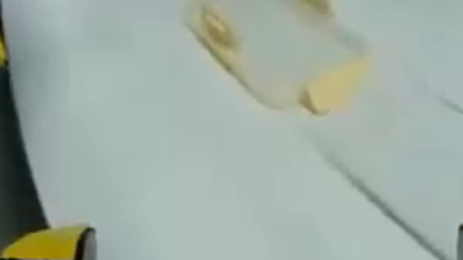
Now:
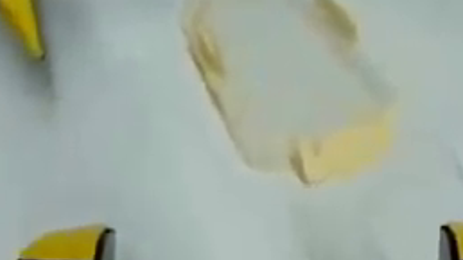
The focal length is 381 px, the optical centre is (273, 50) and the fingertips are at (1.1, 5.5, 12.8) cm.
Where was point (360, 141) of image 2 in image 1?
[350, 80]
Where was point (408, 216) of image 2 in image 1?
[402, 127]
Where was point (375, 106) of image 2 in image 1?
[355, 56]
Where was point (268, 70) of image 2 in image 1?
[266, 43]
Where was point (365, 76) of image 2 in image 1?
[343, 37]
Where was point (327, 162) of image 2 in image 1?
[326, 97]
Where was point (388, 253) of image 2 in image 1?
[394, 155]
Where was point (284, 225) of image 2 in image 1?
[304, 145]
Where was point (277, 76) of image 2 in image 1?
[275, 45]
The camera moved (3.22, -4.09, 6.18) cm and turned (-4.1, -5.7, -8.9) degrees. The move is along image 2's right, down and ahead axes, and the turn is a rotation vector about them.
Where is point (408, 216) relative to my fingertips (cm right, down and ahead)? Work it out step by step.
Match in image 1: (402, 127)
Lens distortion: too large to triangulate
Estimated depth ~ 18.5 cm
Right of the camera ~ 7.4 cm
Down from the camera ~ 9.1 cm
From the fingertips = (right, down, depth) - fingertips = (7.4, 9.1, 18.5) - (1.1, 5.5, 12.8) = (6.3, 3.6, 5.7) cm
Between the fingers? no
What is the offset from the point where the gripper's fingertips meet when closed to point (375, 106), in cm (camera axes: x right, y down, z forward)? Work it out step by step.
Match in image 1: (355, 56)
Lens distortion: small
With the camera's turn undone = (355, 56) rotated by (4.1, 5.7, 8.9) degrees = (396, 45)
Disparity in y = 45 - 106 = -61 px
Pixels from centre = 45 - 50 = -5 px
Depth = (focal length * move down - pixels from centre * move ahead) / disparity = (381 * (-4.09) - (-5) * 6.18) / (-61) = (-1558.29 - (-30.9)) / (-61) = -1527.39 / (-61) = 25.0 cm
Right of the camera ~ 7.0 cm
Down from the camera ~ 3.9 cm
From the fingertips = (right, down, depth) - fingertips = (7.0, 3.9, 25.0) - (1.1, 5.5, 12.8) = (5.9, -1.6, 12.2) cm
Between the fingers? no
